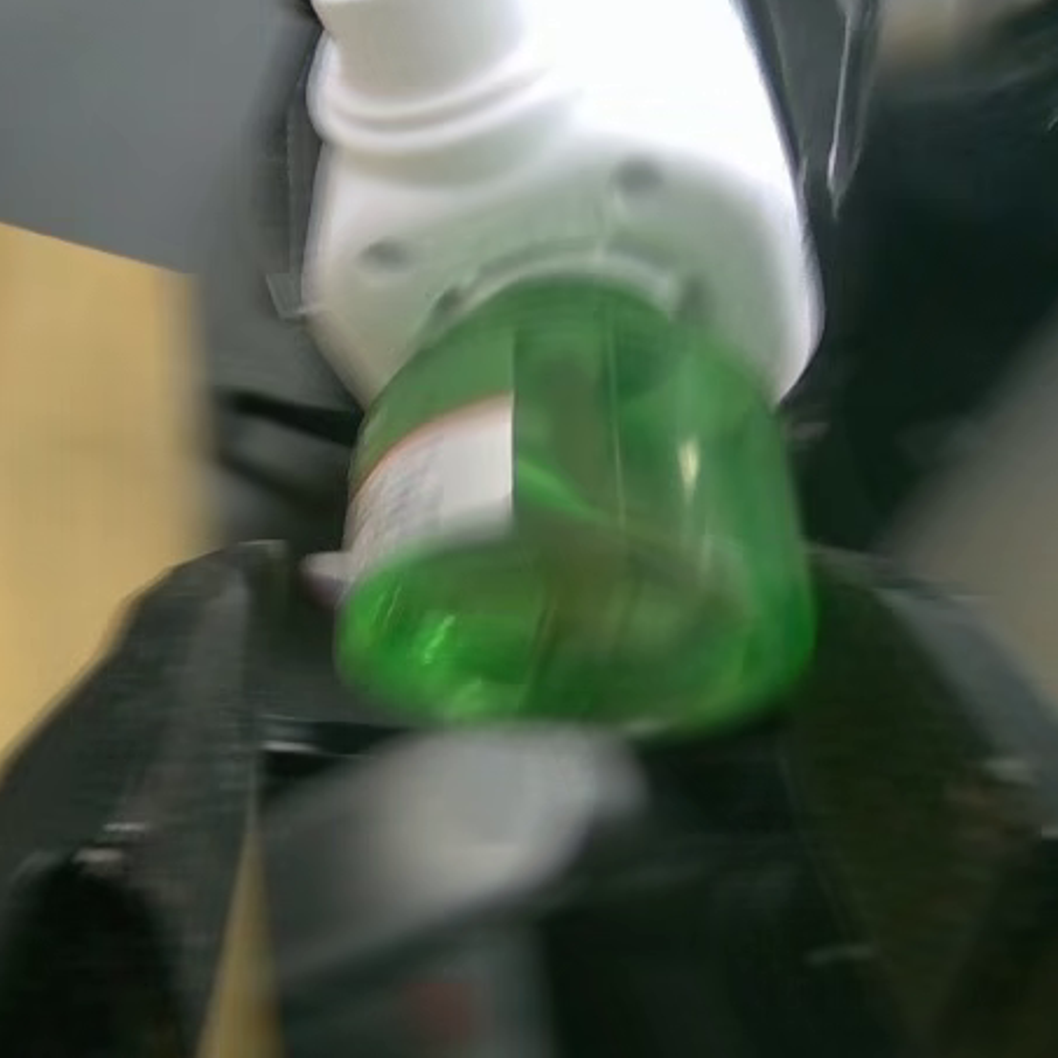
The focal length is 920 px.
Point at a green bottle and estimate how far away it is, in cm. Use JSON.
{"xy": [493, 507], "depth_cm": 7.2}
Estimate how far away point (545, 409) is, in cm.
7.5
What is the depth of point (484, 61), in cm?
7.7
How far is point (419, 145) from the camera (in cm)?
8.1
